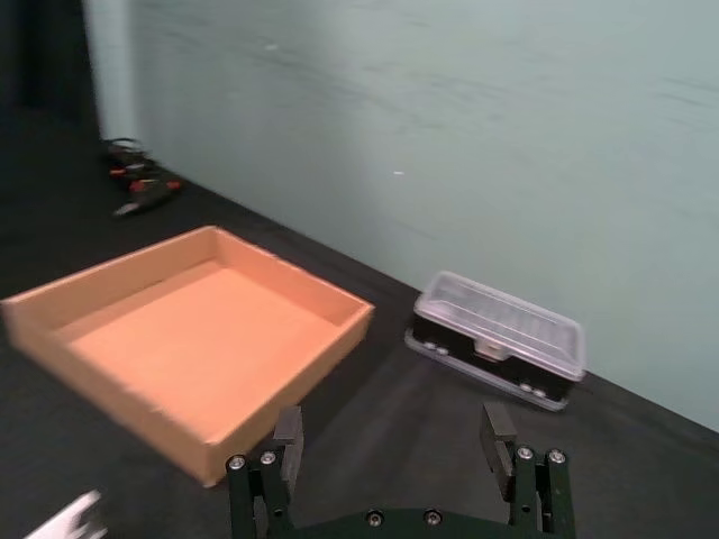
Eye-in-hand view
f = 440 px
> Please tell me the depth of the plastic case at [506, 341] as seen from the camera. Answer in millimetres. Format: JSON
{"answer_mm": 399}
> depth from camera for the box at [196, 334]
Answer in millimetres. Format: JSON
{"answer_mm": 383}
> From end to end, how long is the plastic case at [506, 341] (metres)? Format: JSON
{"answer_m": 0.157}
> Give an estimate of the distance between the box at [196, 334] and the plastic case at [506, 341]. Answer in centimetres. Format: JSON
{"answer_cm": 27.5}
